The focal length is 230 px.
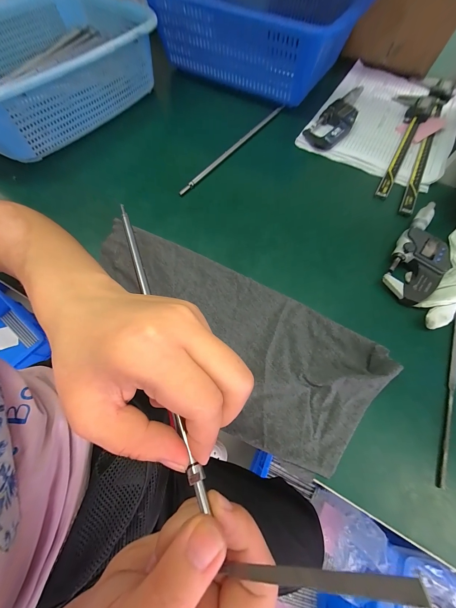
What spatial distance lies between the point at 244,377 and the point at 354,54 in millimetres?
689

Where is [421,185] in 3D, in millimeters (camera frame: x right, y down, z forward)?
(279, -171, 329)

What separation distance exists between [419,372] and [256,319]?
0.561 feet

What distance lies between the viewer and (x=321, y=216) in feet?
1.303

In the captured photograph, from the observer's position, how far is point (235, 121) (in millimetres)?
475

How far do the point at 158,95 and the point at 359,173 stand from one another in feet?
1.239

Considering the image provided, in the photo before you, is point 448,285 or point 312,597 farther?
point 312,597

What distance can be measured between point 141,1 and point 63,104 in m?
0.207

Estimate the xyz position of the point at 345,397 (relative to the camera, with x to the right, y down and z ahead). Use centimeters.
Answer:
(11.0, 8.7, 21.4)

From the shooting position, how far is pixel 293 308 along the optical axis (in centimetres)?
25.2

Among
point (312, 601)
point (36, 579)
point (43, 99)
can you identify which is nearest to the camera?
point (36, 579)

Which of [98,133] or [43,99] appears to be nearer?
[43,99]

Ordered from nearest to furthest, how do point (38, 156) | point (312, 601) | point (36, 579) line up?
1. point (36, 579)
2. point (38, 156)
3. point (312, 601)

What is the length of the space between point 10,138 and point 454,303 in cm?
55.5

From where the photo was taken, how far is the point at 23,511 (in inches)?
7.97

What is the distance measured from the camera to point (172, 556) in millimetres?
93

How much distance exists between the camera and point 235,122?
0.477 m

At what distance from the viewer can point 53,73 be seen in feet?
0.886

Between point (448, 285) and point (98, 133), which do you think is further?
point (98, 133)

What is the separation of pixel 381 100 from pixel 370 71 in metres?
0.117

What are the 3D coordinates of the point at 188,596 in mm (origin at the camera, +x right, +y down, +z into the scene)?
(-15, 111, 87)

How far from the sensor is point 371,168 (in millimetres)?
347

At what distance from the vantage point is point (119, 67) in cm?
33.2
